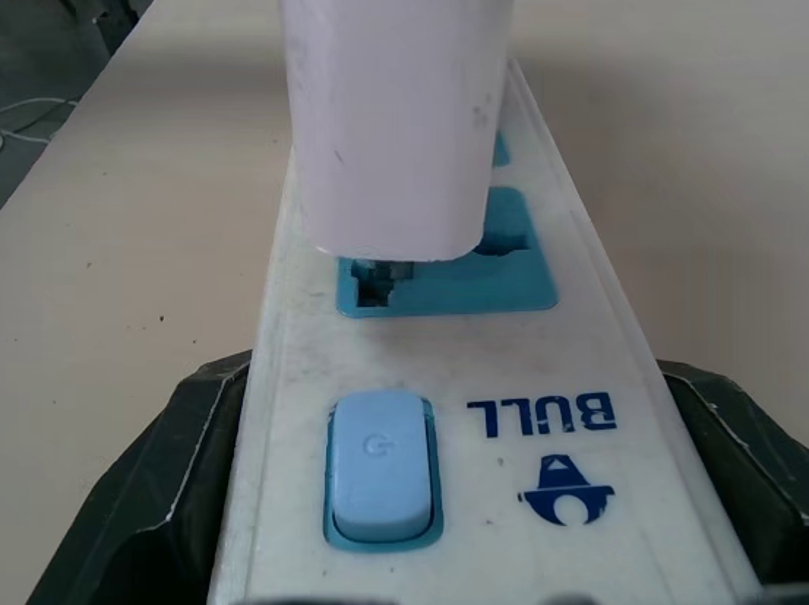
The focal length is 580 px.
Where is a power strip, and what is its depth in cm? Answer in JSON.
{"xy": [552, 396], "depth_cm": 7.3}
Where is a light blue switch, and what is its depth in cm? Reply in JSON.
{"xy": [379, 475], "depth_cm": 6.5}
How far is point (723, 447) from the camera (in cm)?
6.9
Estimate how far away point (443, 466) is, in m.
0.067
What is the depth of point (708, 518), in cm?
6.2
